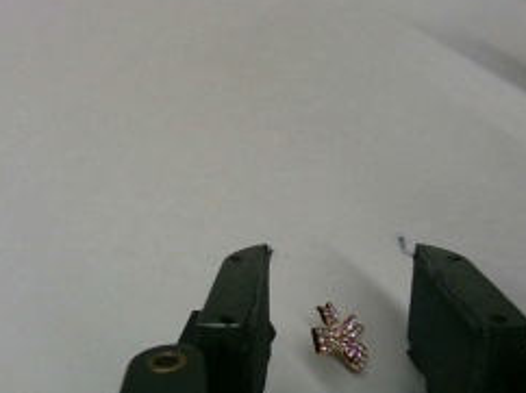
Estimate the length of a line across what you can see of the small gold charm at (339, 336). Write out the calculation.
Physical size ≈ 1.1 cm
Edges: (330, 354), (351, 316)
Apparent size = √((351 − 330)² + (354 − 316)²) = 43 px
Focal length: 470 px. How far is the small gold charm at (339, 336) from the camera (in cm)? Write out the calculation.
Distance from the camera = focal length × physical size / apparent size = 470 × 1.1 / 43 = 12.0 cm
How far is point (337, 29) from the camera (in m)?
0.18
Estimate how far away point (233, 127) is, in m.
0.16
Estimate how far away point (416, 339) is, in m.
0.11
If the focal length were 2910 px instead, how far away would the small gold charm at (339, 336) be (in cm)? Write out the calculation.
Distance from the camera = focal length × physical size / apparent size = 2910 × 1.1 / 43 = 74.4 cm
